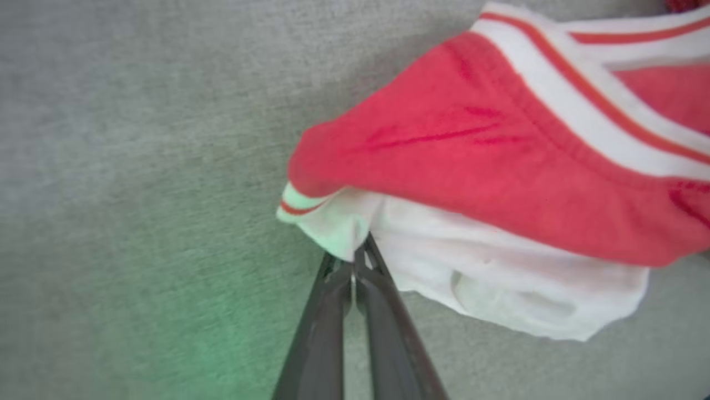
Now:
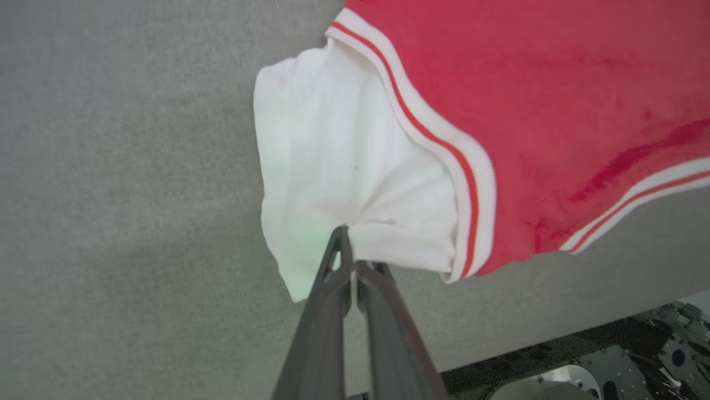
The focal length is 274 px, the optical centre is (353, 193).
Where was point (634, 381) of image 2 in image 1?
out of view
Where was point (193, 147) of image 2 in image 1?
out of view
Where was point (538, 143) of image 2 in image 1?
out of view
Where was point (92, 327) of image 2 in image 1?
out of view
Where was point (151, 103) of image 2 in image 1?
out of view
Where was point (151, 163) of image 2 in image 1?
out of view
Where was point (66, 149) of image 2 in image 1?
out of view
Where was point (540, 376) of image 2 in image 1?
out of view
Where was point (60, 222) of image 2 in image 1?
out of view
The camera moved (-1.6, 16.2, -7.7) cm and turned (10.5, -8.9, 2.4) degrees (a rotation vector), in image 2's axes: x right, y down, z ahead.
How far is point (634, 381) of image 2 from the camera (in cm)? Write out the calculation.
Match in image 1: out of view, so can't triangulate
Depth ≈ 40.8 cm
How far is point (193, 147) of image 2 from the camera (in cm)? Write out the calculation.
Match in image 1: out of view, so can't triangulate
Depth ≈ 16.9 cm
